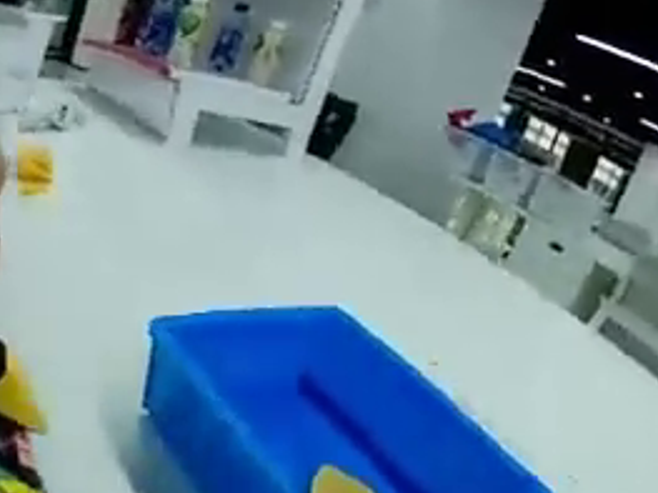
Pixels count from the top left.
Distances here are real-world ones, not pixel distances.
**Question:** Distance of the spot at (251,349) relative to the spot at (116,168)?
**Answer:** 58.9 cm

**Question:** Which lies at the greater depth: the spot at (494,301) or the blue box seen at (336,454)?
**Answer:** the spot at (494,301)

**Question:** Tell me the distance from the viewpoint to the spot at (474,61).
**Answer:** 314.2 cm

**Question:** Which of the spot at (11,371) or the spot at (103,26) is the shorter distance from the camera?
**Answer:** the spot at (11,371)

